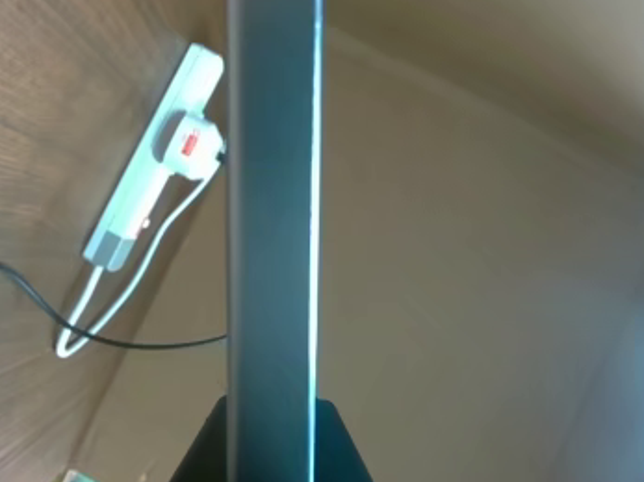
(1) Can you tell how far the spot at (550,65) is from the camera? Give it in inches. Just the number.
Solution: 28.9
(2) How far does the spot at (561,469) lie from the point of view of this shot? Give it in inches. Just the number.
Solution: 36.7
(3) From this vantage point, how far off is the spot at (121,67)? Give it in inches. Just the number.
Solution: 14.8
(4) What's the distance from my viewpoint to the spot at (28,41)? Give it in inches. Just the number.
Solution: 10.3
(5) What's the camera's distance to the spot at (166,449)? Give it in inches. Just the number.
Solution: 35.7
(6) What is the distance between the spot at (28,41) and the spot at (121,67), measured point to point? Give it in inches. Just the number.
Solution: 4.6
